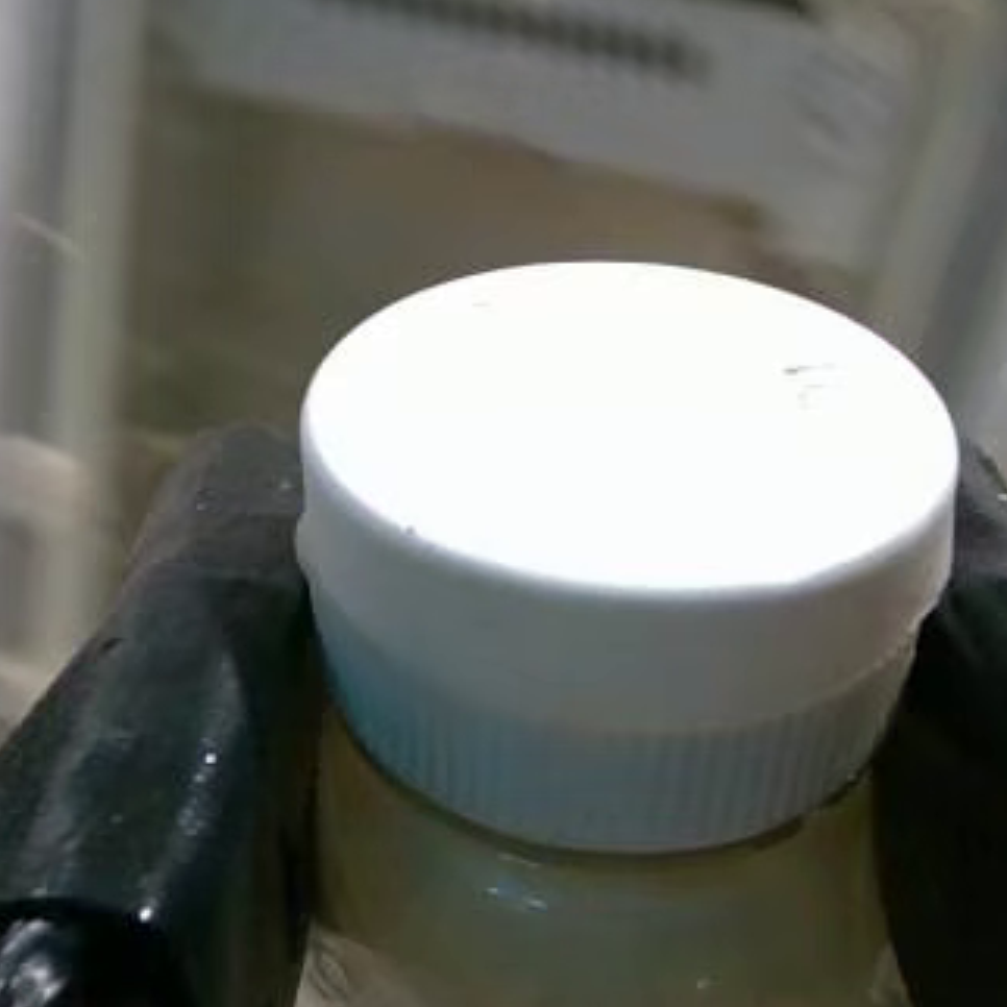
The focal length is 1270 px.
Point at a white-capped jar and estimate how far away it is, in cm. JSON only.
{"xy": [627, 533], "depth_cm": 6.0}
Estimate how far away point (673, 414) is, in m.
0.069
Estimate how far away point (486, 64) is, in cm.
59.8
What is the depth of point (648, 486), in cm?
6.4
